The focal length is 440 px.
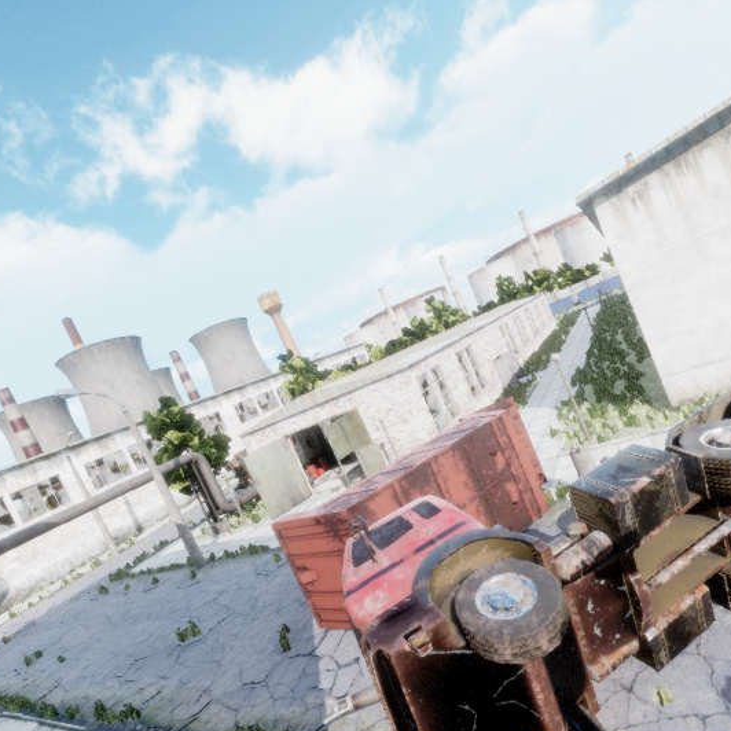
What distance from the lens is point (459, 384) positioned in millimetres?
26117

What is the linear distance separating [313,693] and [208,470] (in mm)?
20258

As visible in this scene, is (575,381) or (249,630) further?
(575,381)

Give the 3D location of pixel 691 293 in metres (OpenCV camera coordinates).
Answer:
(10.64, -2.28, 14.18)

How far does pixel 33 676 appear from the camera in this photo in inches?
664

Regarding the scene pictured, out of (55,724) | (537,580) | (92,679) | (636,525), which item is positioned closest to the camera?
(537,580)

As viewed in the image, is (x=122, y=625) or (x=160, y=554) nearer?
(x=122, y=625)

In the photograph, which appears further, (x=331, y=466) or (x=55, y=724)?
(x=331, y=466)

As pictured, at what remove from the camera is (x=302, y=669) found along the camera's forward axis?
984cm

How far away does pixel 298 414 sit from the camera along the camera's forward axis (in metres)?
25.1

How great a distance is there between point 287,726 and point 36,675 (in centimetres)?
1533

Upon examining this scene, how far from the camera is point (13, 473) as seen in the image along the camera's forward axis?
35.6 meters

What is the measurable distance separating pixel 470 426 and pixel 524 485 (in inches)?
87.6

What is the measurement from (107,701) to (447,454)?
12.3 metres

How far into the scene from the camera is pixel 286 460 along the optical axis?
84.0 feet

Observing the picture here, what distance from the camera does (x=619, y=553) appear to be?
19.2 ft

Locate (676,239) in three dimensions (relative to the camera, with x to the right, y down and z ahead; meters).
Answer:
(10.01, -3.97, 14.12)

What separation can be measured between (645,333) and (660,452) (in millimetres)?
10580

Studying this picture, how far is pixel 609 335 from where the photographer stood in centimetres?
3466

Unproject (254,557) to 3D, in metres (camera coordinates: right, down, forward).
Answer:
(-4.97, 8.74, 19.47)

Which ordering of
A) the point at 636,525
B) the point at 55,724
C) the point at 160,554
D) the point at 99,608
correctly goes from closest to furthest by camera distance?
the point at 636,525
the point at 55,724
the point at 99,608
the point at 160,554

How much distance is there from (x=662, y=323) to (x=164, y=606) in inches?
876

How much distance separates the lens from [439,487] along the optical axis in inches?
421
